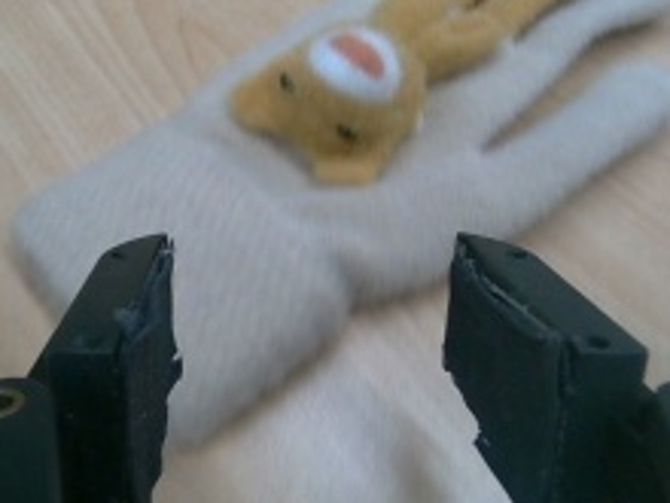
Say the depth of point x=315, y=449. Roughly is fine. roughly 14 centimeters
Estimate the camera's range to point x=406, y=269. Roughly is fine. roughly 15 centimeters
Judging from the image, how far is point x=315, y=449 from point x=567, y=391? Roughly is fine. roughly 8 centimeters
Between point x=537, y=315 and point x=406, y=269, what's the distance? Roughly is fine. roughly 7 centimeters
